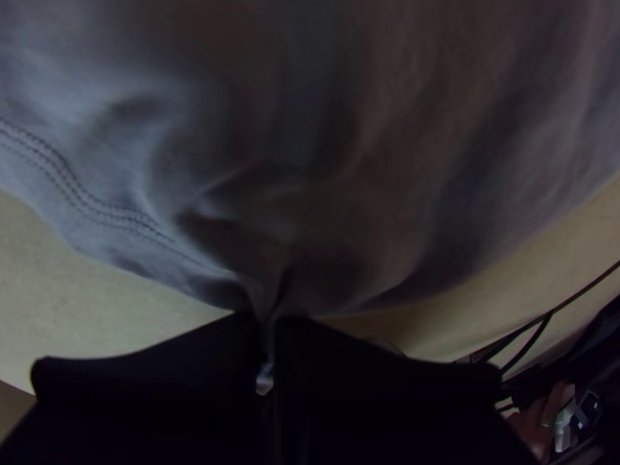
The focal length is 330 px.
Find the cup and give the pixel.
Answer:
I'd need a view that shows the cup, and this one doesn't.
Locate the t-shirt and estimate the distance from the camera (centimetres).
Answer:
<287, 136>, 6.6 centimetres
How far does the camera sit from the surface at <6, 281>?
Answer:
8.6 centimetres
